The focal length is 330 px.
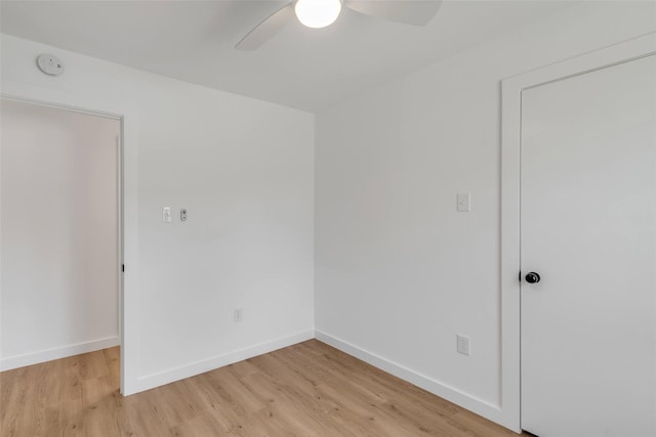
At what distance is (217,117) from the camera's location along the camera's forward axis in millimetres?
2748

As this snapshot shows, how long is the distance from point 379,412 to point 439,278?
3.15 ft

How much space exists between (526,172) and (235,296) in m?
2.37

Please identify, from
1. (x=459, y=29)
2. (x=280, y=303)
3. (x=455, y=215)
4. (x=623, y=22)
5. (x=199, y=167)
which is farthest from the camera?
(x=280, y=303)

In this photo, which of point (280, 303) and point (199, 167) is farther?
point (280, 303)

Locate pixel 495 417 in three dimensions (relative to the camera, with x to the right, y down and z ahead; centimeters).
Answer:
(102, 120, 199)

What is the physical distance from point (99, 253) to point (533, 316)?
3.61 metres

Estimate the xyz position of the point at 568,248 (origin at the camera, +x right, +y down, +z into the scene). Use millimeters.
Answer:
(1256, 155, 1715)

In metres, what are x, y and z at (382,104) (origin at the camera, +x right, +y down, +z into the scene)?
(0.45, -0.93, 2.67)

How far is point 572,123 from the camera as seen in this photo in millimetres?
1690

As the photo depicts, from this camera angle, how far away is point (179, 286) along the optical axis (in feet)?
8.40

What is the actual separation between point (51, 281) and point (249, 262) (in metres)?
1.74

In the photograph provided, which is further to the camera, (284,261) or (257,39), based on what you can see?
(284,261)

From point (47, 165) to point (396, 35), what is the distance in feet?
10.0

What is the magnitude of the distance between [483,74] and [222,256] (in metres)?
2.34

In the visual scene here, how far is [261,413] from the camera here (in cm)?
211

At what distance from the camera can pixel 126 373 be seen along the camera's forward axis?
230cm

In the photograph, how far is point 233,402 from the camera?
2236 mm

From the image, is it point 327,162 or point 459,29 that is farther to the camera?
point 327,162

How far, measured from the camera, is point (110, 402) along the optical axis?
7.27 ft

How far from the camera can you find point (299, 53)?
7.04 feet

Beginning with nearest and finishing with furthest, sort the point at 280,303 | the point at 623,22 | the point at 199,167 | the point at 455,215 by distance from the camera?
the point at 623,22, the point at 455,215, the point at 199,167, the point at 280,303

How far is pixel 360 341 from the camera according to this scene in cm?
292
